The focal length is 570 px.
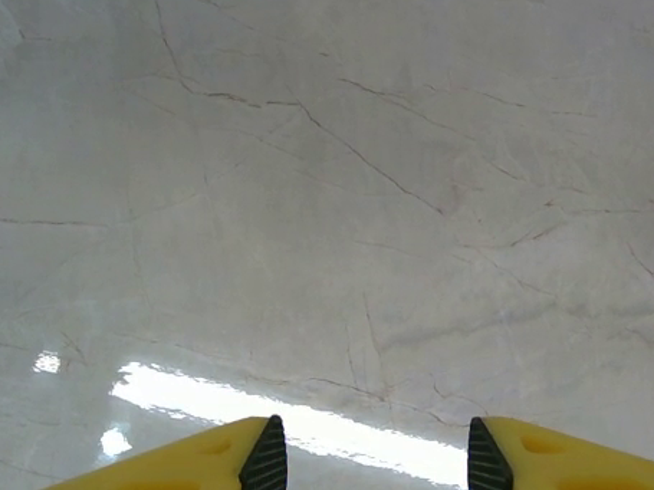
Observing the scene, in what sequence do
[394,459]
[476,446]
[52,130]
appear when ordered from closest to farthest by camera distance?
1. [476,446]
2. [52,130]
3. [394,459]

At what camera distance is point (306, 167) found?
0.600 feet

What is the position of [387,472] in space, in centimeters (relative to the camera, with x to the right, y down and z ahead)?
(2.2, 8.1, 20.1)

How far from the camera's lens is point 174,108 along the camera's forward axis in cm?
17.7

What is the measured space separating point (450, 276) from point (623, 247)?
0.215 feet

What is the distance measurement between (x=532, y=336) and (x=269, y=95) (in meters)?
0.124

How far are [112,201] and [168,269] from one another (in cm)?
2.7

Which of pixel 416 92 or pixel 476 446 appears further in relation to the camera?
pixel 416 92

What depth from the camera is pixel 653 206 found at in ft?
0.640

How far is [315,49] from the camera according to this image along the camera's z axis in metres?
0.178

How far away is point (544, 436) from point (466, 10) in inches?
5.73

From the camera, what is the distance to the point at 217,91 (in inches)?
6.98

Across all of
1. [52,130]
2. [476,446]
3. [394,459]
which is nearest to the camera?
[476,446]

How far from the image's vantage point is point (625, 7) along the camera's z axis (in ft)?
0.602

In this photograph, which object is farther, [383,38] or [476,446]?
[383,38]

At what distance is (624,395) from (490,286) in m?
0.071

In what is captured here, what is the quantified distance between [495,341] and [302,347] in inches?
2.68

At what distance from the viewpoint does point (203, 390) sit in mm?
191

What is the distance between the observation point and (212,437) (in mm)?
84

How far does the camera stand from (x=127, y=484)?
7.3cm

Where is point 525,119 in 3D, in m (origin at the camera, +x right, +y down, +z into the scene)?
(0.068, -0.043, 0.187)

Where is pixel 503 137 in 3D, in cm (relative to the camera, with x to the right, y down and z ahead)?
(6.0, -3.7, 18.7)
